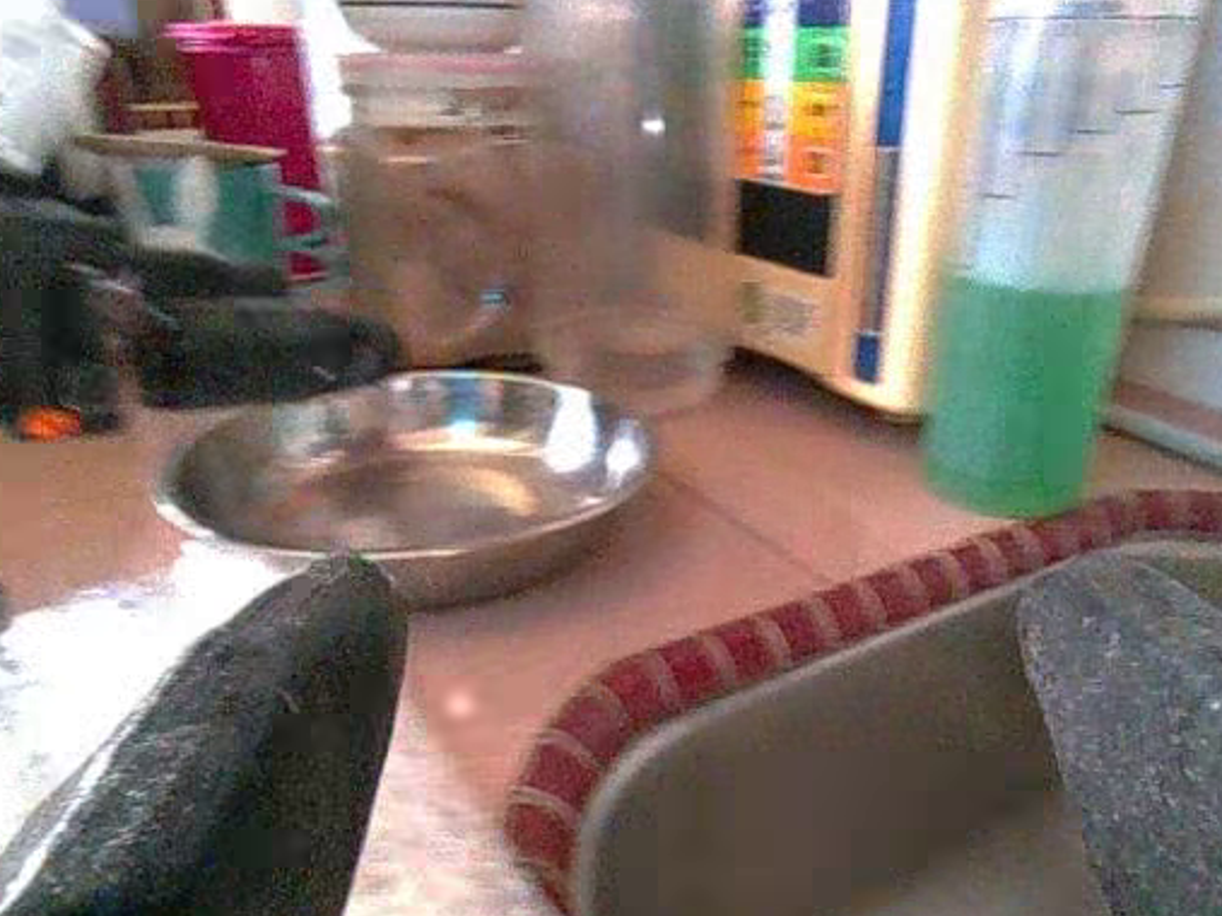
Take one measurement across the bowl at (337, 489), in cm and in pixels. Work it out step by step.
True size ≈ 14.7 cm
Edges: (165, 489), (642, 489)
Apparent size = 642 - 165 = 477 px
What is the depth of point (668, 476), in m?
0.38
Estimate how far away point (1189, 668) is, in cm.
7.3
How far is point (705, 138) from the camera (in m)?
0.41
